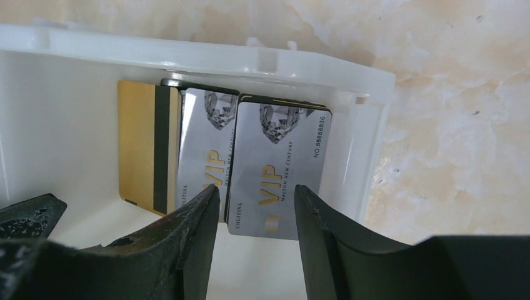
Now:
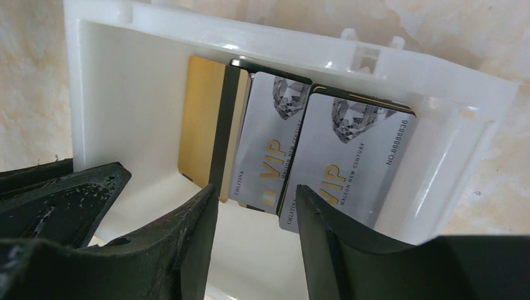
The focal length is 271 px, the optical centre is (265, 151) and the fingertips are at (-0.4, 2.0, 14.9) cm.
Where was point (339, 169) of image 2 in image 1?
[275, 168]
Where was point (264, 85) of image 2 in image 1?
[195, 100]
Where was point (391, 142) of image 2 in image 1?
[314, 137]
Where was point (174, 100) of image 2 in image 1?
[105, 125]
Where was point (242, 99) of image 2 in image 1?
[176, 116]
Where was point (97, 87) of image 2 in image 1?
[17, 117]
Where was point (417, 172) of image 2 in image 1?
[338, 160]
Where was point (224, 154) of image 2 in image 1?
[166, 171]
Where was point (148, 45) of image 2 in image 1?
[68, 72]
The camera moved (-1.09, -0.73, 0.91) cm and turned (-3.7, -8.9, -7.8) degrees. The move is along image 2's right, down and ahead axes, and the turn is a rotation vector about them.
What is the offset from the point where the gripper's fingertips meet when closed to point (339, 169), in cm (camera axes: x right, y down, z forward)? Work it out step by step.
In image 1: (275, 168)
Lens distortion: small
Corrected for the turn = (275, 168) rotated by (3.7, 8.9, 7.8) degrees = (316, 155)
Shift in x = 316 − 339 = -23 px
Pixels from centre = 316 − 265 = 51 px
Depth = (focal length × move right − pixels from centre × move ahead) ÷ shift = (271 × (-1.09) − 51 × 0.91) ÷ (-23) = (-295.39 − 46.41) ÷ (-23) = -341.8 ÷ (-23) = 14.9 cm
Right of the camera = (x − centre x) × depth ÷ focal length = (339 − 265) × 14.9 ÷ 271 = 4.1 cm
Down from the camera = (y − centre y) × depth ÷ focal length = (169 − 151) × 14.9 ÷ 271 = 1.0 cm
From the fingertips = (right, down, depth) − fingertips = (4.1, 1.0, 14.9) − (-0.4, 2.0, 14.9) = (4.5, -1.0, 0.0) cm
Would the fingertips close on that exact spot? maybe
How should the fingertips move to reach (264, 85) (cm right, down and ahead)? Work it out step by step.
In image 1: (195, 100)
Lens distortion: small
Corrected for the turn = (195, 100) rotated by (3.7, 8.9, 7.8) degrees = (246, 77)
Shift in x = 246 − 264 = -18 px
Pixels from centre = 246 − 265 = -19 px
Depth = (focal length × move right − pixels from centre × move ahead) ÷ shift = (271 × (-1.09) − (-19) × 0.91) ÷ (-18) = (-295.39 − (-17.29)) ÷ (-18) = -278.1 ÷ (-18) = 15.5 cm
Right of the camera = (x − centre x) × depth ÷ focal length = (264 − 265) × 15.5 ÷ 271 = -0.1 cm
Down from the camera = (y − centre y) × depth ÷ focal length = (85 − 151) × 15.5 ÷ 271 = -3.8 cm
From the fingertips = (right, down, depth) − fingertips = (-0.1, -3.8, 15.5) − (-0.4, 2.0, 14.9) = (0.3, -5.8, 0.6) cm
Would the fingertips close on that exact spot? no
